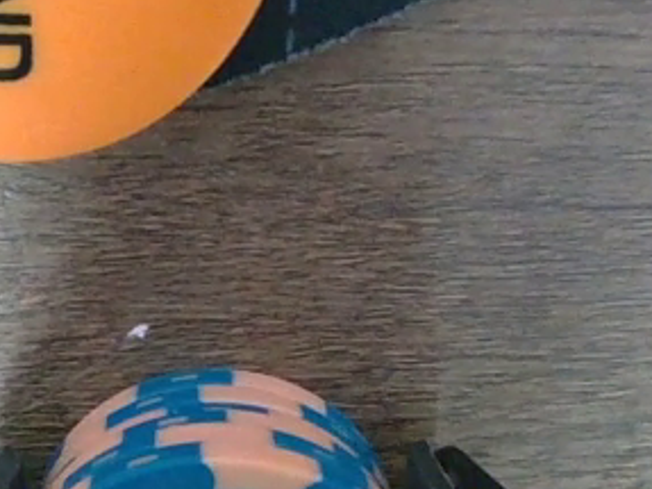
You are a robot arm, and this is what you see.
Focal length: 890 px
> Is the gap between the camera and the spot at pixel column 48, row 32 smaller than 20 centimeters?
Yes.
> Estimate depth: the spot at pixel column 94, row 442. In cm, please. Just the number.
8.7
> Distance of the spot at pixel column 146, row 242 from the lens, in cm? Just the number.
8.9
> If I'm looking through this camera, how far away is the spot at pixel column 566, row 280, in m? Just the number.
0.097
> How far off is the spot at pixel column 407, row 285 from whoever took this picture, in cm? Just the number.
9.5
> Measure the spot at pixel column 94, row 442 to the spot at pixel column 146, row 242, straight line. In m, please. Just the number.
0.020
